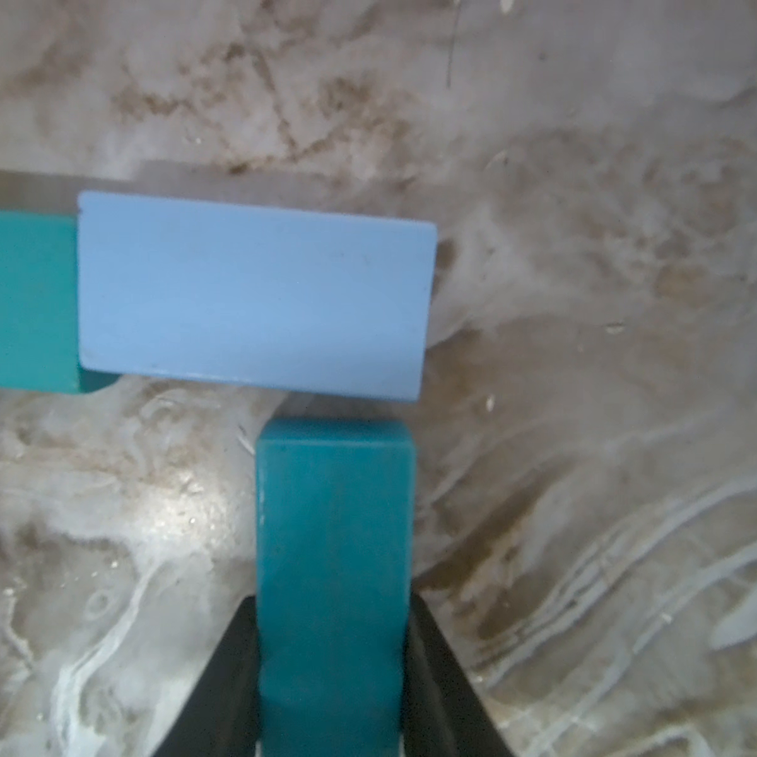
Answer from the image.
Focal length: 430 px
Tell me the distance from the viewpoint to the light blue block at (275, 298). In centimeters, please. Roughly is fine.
7cm.
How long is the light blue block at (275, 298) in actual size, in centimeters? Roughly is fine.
6cm.
